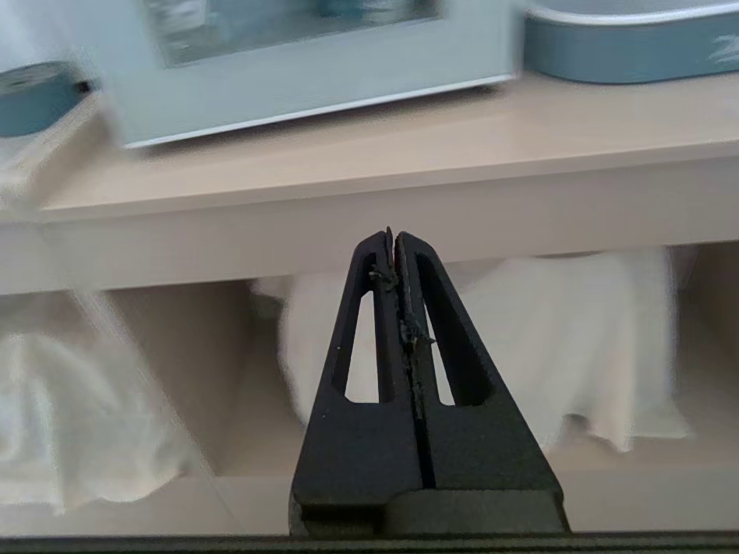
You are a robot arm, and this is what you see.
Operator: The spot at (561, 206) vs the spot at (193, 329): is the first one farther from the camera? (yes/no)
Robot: No
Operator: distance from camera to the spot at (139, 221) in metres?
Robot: Roughly 0.441 metres.
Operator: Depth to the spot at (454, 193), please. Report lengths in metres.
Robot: About 0.423 metres.
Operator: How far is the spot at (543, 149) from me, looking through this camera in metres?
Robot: The depth is 0.412 metres.
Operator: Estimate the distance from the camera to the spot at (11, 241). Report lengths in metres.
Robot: I'd say 0.466 metres.
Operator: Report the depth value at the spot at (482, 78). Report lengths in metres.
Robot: Roughly 0.481 metres from the viewpoint.
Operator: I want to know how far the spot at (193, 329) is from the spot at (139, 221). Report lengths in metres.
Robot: About 0.310 metres apart.
